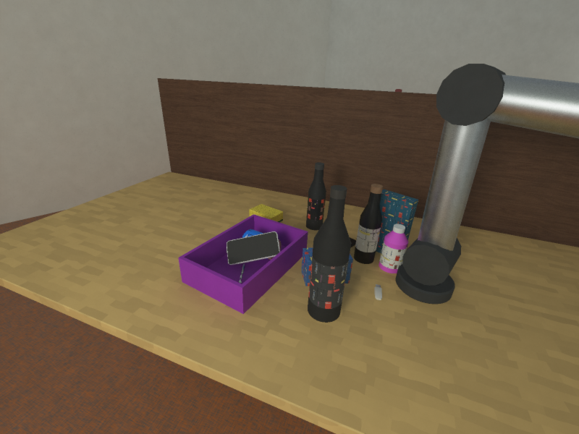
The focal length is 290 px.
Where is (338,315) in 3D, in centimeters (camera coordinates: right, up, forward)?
(10.9, -21.9, 64.1)

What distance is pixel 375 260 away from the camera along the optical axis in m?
0.859

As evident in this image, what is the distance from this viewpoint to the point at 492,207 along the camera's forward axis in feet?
3.445

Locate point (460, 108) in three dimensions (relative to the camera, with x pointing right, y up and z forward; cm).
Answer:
(31.7, 20.1, 53.3)

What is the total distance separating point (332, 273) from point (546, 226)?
3.049 feet

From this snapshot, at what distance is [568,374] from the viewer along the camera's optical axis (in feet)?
1.780

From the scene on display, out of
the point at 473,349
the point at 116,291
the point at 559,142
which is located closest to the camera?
the point at 473,349

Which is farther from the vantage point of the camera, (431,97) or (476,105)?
(431,97)

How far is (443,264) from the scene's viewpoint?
64.5 cm

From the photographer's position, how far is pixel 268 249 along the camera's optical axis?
0.783 meters

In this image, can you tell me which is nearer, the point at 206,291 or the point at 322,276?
the point at 322,276

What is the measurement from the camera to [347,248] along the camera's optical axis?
561 mm

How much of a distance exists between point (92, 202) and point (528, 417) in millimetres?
1409

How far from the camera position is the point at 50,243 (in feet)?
2.849

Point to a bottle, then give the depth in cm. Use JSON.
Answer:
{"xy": [316, 199], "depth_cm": 95.7}

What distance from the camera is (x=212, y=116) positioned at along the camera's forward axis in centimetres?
132.7

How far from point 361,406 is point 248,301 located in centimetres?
30.1

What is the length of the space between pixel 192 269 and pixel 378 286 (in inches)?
18.35
